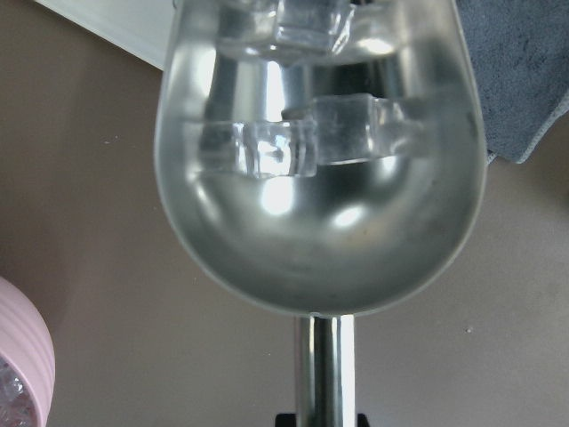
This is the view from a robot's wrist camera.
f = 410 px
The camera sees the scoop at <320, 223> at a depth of 4.3 inches.
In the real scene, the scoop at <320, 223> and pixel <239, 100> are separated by 1.7 inches, point to point.
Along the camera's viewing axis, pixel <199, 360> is 15.4 inches out.
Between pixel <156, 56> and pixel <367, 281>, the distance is 9.1 inches.
